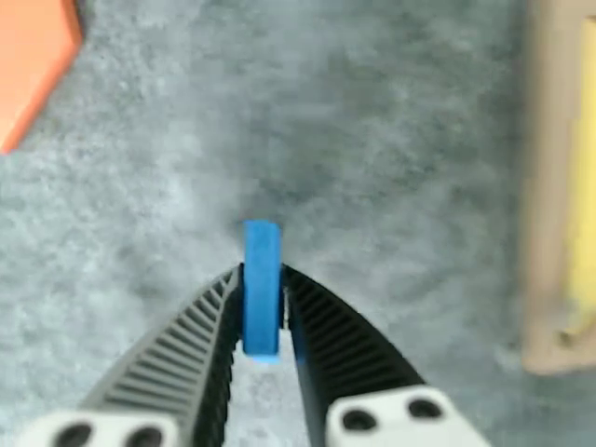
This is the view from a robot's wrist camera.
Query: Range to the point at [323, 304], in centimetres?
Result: 10.8 cm.
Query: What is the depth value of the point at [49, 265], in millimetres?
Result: 150 mm.
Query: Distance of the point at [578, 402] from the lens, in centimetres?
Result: 16.6 cm.
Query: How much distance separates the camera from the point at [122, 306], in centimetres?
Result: 15.5 cm.
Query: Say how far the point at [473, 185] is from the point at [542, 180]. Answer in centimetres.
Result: 1.9 cm.
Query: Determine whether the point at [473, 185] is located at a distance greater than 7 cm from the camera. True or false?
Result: True.
